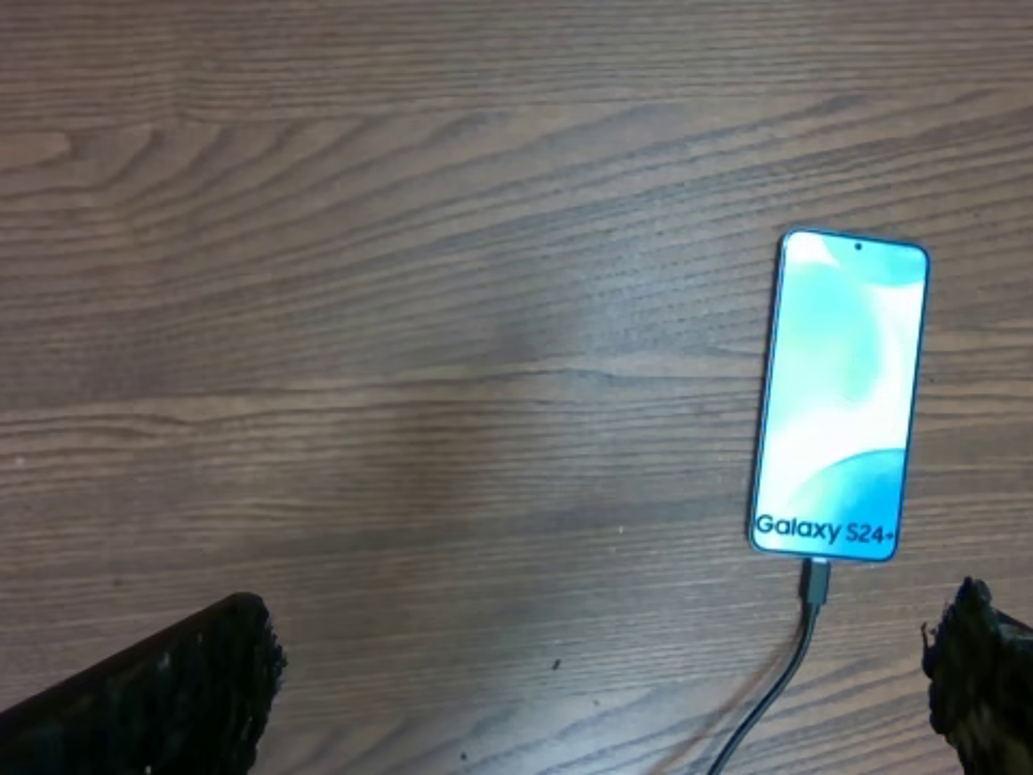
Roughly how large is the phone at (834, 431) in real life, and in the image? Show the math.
Physical size ≈ 15.6 cm
Edges: (821, 555), (856, 236)
Size in pixels = √((856 − 821)² + (555 − 236)²) = 321 px
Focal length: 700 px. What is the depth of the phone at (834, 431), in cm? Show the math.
Depth = focal length × physical size ÷ size in pixels = 700 × 15.6 ÷ 321 = 34.0 cm
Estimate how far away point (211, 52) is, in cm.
31.8
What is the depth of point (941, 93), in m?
0.35
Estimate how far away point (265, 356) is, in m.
0.32
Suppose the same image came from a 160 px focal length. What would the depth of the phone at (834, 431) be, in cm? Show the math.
Depth = focal length × physical size ÷ size in pixels = 160 × 15.6 ÷ 321 = 7.8 cm
